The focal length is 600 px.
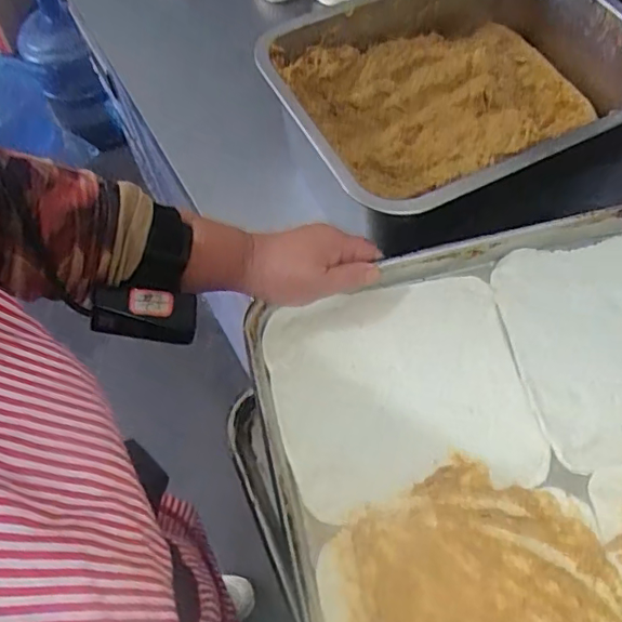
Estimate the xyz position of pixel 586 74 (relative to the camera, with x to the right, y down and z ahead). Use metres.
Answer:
(0.292, -0.251, 0.624)

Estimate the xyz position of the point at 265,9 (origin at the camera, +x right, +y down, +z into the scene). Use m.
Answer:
(-0.063, -0.421, 0.840)

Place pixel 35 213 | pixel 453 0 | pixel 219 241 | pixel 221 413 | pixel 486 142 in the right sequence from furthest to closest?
pixel 221 413 > pixel 453 0 > pixel 486 142 > pixel 219 241 > pixel 35 213

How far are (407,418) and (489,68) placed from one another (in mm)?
368

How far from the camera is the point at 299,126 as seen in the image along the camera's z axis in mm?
521

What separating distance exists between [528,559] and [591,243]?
277mm

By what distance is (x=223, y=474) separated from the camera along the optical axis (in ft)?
4.089

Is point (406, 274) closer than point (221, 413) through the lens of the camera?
Yes

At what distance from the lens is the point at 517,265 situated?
515 mm

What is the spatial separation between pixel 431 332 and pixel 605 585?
0.690 feet

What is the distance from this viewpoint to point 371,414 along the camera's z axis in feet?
1.510

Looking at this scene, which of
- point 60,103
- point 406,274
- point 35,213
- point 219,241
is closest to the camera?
point 35,213

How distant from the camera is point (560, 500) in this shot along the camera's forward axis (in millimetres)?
412

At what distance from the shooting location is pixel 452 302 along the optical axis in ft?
1.632

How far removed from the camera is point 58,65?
1.511 metres

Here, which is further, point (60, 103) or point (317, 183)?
point (60, 103)

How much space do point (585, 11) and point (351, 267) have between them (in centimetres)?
39.8

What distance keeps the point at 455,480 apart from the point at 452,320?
13.0 cm

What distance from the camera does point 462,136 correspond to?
23.84 inches

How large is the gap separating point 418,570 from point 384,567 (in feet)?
0.074

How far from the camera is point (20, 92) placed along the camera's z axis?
1411 mm

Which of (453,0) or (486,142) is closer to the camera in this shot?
(486,142)

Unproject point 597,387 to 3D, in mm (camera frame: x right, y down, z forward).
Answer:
(222, 59, 458)
